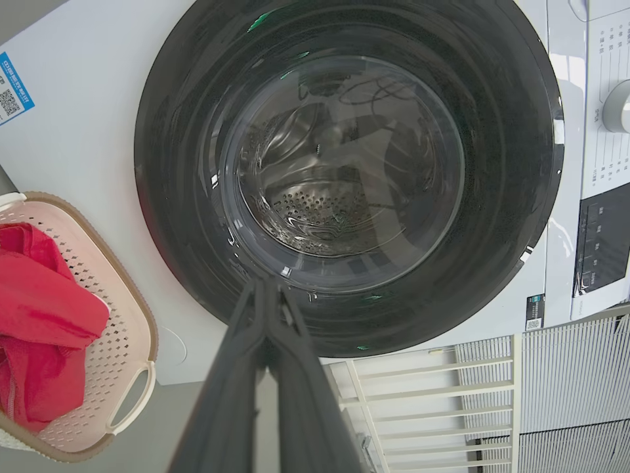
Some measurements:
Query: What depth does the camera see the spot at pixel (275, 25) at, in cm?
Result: That's 26.6cm.
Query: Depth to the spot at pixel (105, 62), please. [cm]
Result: Close to 29.6cm.
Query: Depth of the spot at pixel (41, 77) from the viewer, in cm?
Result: Its depth is about 30.3cm.
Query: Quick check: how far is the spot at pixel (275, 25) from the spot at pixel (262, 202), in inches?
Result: About 7.9in.
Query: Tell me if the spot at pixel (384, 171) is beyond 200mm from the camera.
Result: Yes.
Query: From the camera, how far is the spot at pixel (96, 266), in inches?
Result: Maybe 14.3in.
